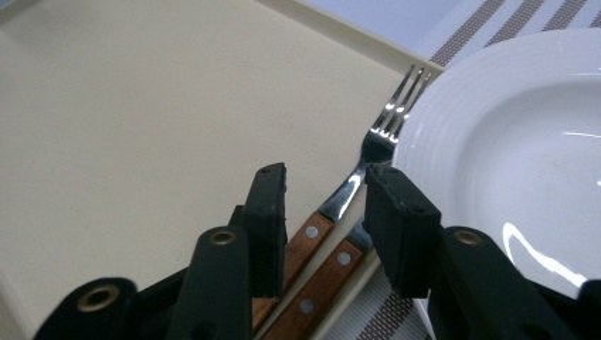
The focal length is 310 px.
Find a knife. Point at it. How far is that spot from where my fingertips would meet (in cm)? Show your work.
Where the fingertips would meet: at (324, 187), depth ≈ 11.2 cm
Knife: at (299, 319), depth ≈ 13.3 cm
Forward = object depth - fingertip depth = 13.3 - 11.2 = 2.1 cm
Right of the fingertips ≈ -0.9 cm
Down from the fingertips ≈ 5.9 cm
Total distance = √(forward² + right² + down²) = √(2.1² + (-0.9)² + 5.9²) = 6.3 cm
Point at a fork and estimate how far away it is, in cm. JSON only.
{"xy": [380, 139], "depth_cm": 18.0}
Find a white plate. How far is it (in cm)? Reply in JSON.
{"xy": [498, 153], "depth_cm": 16.0}
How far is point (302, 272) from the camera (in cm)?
15.0
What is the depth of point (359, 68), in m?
0.210
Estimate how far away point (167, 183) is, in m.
0.185
